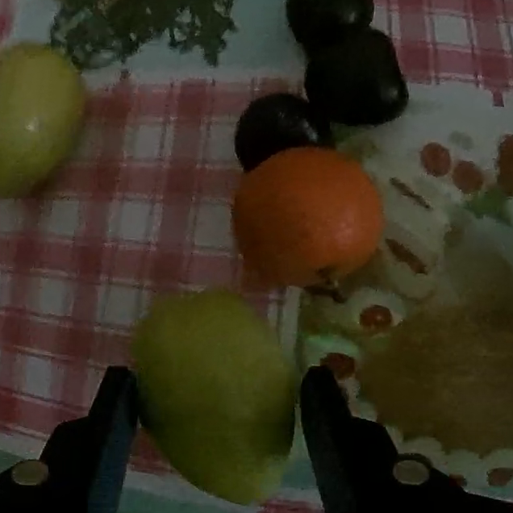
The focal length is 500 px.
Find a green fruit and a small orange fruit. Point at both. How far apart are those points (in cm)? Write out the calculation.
Green fruit: pixel (218, 396), depth ~ 9.6 cm
Small orange fruit: pixel (308, 210), depth ~ 10.7 cm
Difference across the image ~ 4.2 cm
Depth difference = 10.7 - 9.6 = 1.1 cm
Distance = sqrt(difference across the image**2 + depth difference**2) = sqrt(4.2**2 + 1.1**2) = 4.3 cm
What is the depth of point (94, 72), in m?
0.17
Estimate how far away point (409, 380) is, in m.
0.12
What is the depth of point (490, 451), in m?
0.11
